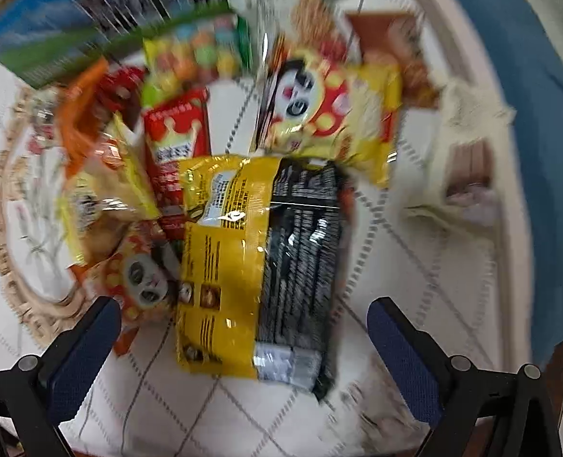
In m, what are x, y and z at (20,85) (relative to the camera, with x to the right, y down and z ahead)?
(-0.356, -0.197, 0.258)

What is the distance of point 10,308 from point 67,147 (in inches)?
8.45

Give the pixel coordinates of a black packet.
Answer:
(304, 243)

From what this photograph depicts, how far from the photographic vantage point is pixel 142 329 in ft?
0.77

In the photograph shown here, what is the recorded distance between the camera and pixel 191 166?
8.63 inches

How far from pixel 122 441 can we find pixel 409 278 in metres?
0.32

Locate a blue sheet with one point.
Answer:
[535, 118]

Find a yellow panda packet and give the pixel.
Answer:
[322, 103]

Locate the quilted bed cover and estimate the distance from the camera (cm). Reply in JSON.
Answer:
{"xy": [414, 263], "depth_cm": 21.3}

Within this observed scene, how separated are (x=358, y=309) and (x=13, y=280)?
1.209 ft

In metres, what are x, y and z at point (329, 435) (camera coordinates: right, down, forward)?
(0.048, 0.179, 0.211)

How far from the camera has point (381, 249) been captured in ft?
0.70

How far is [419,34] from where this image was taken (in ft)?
0.70

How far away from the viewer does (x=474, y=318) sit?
0.21 metres

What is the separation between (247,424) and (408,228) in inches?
8.27

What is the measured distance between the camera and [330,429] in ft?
0.69

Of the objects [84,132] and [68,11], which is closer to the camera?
[68,11]

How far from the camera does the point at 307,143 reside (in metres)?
0.21

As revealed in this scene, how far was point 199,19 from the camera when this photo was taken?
0.754 ft

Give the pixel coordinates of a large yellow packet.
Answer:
(222, 252)
